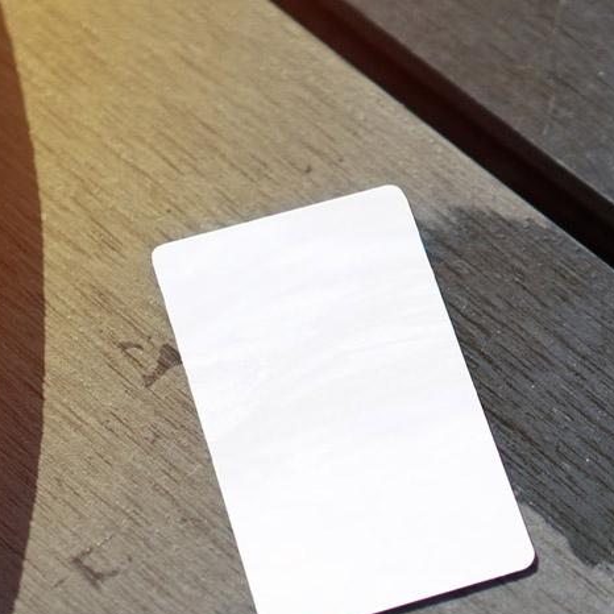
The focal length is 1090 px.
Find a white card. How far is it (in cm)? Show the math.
Location: (339, 411)
Edge pixels: (268, 218), (410, 601)
Size in the image = √((410 - 268)² + (601 - 218)²) = 408 px
Real size ≈ 8.5 cm
Distance = focal length · real size / size in the image = 1090 · 8.5 / 408 = 22.7 cm
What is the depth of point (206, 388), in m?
0.228
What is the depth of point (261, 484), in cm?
22.4
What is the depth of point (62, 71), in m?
0.241
